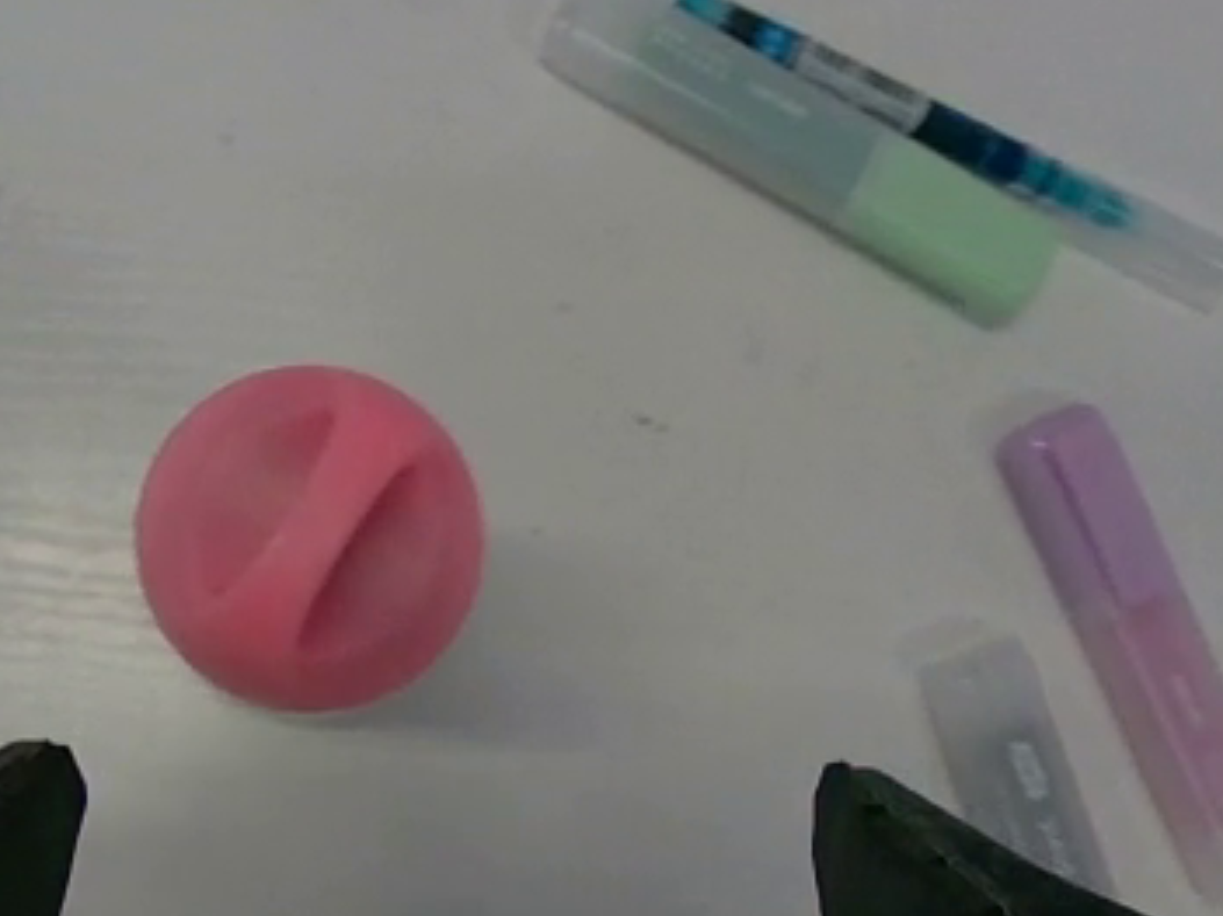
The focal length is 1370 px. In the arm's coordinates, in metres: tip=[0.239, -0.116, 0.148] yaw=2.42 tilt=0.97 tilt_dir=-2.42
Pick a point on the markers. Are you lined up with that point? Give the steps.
Markers: at (1148, 653)
Going straight down, the gripper lands at: (339, 766)
Offset right in the image ≈ 0.180 m
Offset up in the image ≈ 0.027 m
Image right, in the arm's axes = (cos(yaw), sin(yaw)) = (cos(2.42), sin(2.42)) = (-0.751, 0.661)
Image up, in the arm's axes = (-sin(yaw), cos(yaw)) = (-0.661, -0.751)
Move = offset right * image right + offset up * image up = 0.180 * (-0.751, 0.661) + 0.027 * (-0.661, -0.751) = (-0.153, 0.099) m
Target = tip + move = (0.239, -0.116) + (-0.153, 0.099) = (0.086, -0.017) m
Length of the move = sqrt((-0.153)^2 + 0.099^2) = 0.182 m
Lined up (within 0.02 m)? 0.182 >= 0.02, so no
